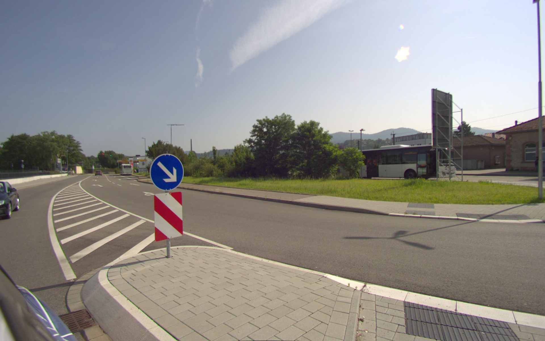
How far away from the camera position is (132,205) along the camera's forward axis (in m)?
13.3

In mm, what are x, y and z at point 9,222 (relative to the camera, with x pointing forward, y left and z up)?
(9113, 8314, -1658)

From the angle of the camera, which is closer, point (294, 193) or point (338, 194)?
point (338, 194)

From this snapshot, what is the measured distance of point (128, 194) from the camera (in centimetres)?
1947

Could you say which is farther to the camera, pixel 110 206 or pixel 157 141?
pixel 157 141

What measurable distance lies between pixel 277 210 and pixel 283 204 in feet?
7.52

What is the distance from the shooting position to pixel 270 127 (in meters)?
30.9

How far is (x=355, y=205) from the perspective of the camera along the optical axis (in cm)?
1102

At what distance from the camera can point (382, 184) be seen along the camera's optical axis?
17.1 metres

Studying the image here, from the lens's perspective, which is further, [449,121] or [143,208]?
[449,121]

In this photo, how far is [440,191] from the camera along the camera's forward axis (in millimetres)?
12648

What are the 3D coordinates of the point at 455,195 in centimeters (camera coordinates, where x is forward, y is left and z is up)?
(1217, -805, -109)

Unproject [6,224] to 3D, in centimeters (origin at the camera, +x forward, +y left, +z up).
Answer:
(859, 795, -163)

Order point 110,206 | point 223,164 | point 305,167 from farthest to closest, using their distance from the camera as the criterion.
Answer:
point 223,164 → point 305,167 → point 110,206

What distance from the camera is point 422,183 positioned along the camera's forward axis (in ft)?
51.5

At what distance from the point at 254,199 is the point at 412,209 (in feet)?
26.3

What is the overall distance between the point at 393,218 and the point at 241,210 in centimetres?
565

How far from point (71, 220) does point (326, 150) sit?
2151 centimetres

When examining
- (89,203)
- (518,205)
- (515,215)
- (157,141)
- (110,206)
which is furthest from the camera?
(157,141)

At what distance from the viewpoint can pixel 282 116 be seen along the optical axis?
104 ft

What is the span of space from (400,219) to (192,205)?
8.93 meters

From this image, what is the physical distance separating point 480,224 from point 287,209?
621 centimetres

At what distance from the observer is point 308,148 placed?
93.3 feet
